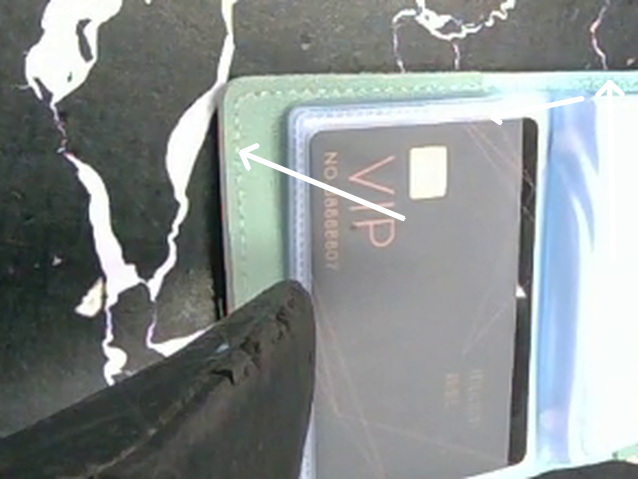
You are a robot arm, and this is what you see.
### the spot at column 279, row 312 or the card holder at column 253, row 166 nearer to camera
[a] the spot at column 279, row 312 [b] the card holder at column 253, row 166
a

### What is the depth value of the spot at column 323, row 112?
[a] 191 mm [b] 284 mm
a

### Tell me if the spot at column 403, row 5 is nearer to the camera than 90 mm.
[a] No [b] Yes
a

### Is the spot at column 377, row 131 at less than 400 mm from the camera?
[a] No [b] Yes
b

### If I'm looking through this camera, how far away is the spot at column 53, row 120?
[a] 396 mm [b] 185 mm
b

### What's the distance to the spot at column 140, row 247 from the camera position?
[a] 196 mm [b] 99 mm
a

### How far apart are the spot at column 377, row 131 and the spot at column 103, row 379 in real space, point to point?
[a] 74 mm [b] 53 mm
a

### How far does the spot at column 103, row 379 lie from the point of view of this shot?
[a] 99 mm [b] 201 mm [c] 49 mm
b

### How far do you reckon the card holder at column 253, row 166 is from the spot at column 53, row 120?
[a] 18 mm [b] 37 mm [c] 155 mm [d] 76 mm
b

